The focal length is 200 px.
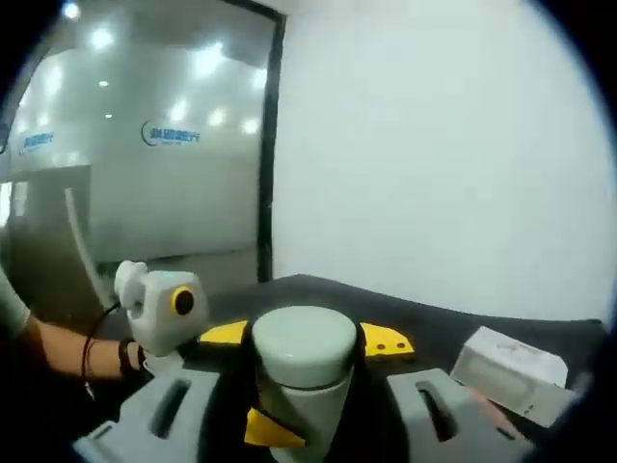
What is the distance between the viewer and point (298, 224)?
77.9 cm

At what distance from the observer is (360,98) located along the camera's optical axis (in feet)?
1.80

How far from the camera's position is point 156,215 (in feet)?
1.86

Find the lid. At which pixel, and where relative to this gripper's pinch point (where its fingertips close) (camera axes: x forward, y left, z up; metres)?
(304,339), offset (-0.040, 0.012, 0.003)

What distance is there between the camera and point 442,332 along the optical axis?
0.32 metres

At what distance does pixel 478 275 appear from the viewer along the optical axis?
361mm

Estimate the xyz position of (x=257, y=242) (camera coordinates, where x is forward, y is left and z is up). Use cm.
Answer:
(88.4, 21.5, -5.2)

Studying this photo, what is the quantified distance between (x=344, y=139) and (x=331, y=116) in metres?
0.12

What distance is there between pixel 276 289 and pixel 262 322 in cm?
51.0

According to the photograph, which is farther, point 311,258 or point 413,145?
point 311,258

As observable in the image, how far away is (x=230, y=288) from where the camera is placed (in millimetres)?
805

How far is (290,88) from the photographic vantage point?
766 millimetres

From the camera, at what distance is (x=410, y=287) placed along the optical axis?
496 millimetres

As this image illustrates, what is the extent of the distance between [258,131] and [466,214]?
0.84 metres

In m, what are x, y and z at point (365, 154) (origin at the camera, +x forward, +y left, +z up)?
(0.564, -0.179, 0.229)

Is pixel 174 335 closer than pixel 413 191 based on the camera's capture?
Yes

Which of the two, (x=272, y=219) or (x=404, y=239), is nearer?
(x=404, y=239)

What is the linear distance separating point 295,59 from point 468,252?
106.0 centimetres
